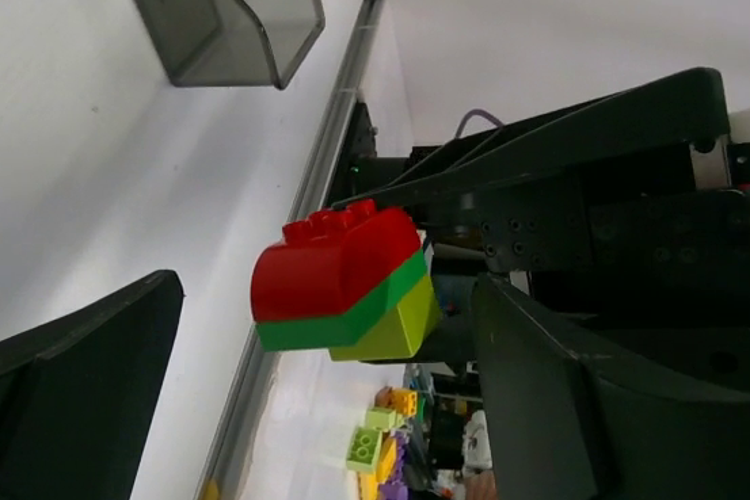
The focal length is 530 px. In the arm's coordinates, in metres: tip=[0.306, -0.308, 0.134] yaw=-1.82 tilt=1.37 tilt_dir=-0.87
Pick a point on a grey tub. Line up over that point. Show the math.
Grey tub: at (242, 19)
Where the gripper would land: (282, 285)
Error right in the image ≈ 0.068 m (as if seen from straight overhead; perspective puts the point's pixel left of the landing spot)
Error up in the image ≈ 0.113 m
Image right, in the arm's axes = (cos(yaw), sin(yaw)) = (cos(-1.82), sin(-1.82)) = (-0.247, -0.969)
Image up, in the arm's axes = (-sin(yaw), cos(yaw)) = (0.969, -0.247)
Move = error right · image right + error up · image up = 0.068 · (-0.247, -0.969) + 0.113 · (0.969, -0.247) = (0.093, -0.094) m
Target = tip + move = (0.306, -0.308) + (0.093, -0.094) = (0.399, -0.402) m
Distance to move = √(0.093² + (-0.094)²) = 0.132 m
Lined up before the move (within 0.02 m)? 0.132 ≥ 0.02, so no
